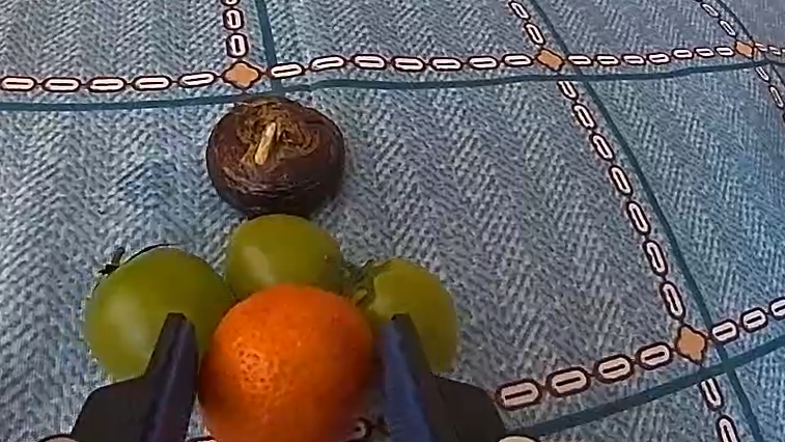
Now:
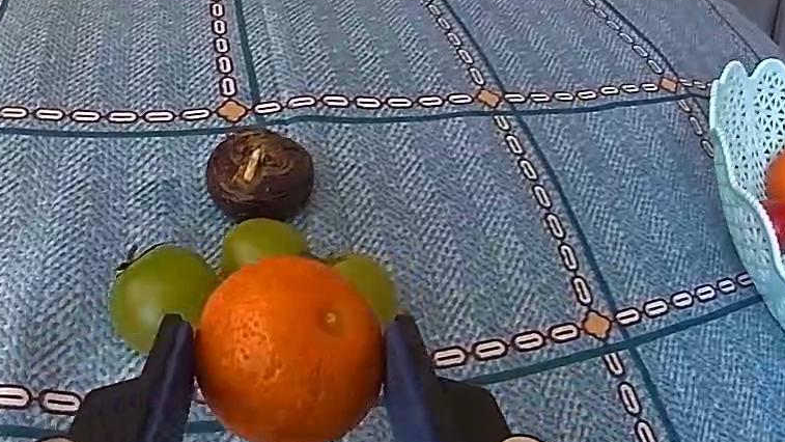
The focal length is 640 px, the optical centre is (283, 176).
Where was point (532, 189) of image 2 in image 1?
[609, 171]
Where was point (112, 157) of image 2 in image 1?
[92, 134]
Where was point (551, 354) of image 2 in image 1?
[640, 384]
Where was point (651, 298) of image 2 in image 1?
[748, 307]
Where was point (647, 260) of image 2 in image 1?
[741, 260]
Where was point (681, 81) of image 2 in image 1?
[757, 45]
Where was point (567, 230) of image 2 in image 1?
[652, 223]
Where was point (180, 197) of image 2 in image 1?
[175, 185]
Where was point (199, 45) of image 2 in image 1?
out of view
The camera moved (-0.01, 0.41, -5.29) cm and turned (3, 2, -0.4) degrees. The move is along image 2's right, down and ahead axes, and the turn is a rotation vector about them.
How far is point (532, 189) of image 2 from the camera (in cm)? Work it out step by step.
Match in image 1: (609, 171)
Lens distortion: too large to triangulate
Depth by eye ≈ 26.1 cm
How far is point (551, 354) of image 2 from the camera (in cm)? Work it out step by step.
Match in image 1: (640, 384)
Lens distortion: too large to triangulate
Depth by eye ≈ 20.5 cm
